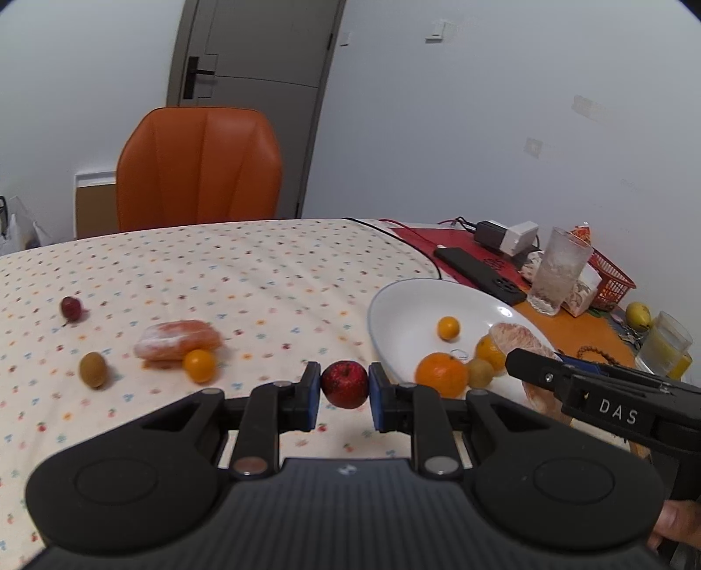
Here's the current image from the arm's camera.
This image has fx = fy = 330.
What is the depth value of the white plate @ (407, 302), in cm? around 33.8 cm
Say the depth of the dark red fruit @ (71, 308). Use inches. around 8.9 in
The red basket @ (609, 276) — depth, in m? around 0.470 m
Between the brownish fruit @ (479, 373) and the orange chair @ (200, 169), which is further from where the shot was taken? the orange chair
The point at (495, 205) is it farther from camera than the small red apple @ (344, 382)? yes
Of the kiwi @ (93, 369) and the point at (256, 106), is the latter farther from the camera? yes
